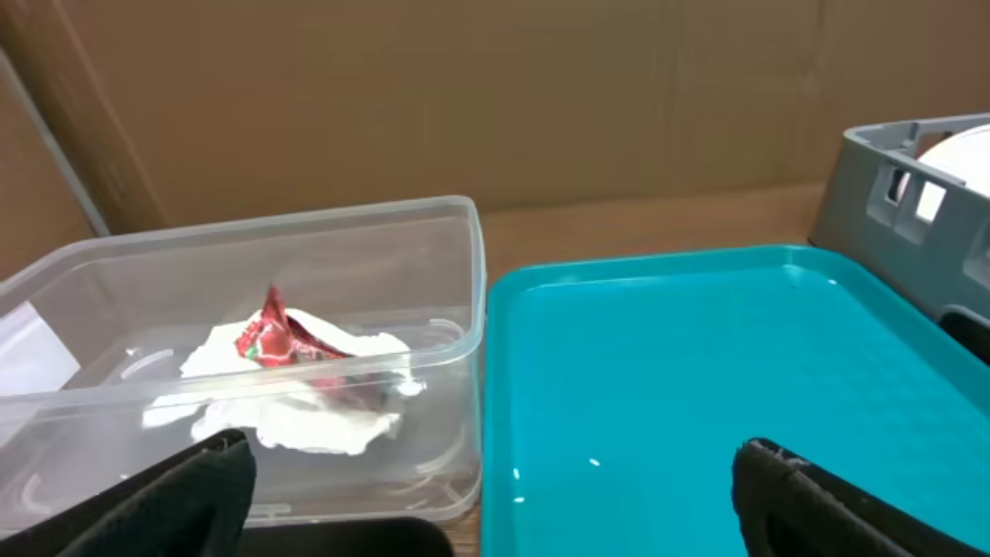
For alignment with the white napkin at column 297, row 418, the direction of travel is left.
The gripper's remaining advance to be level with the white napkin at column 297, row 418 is 13 cm.
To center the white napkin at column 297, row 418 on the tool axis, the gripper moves 10 cm to the left and 11 cm down.
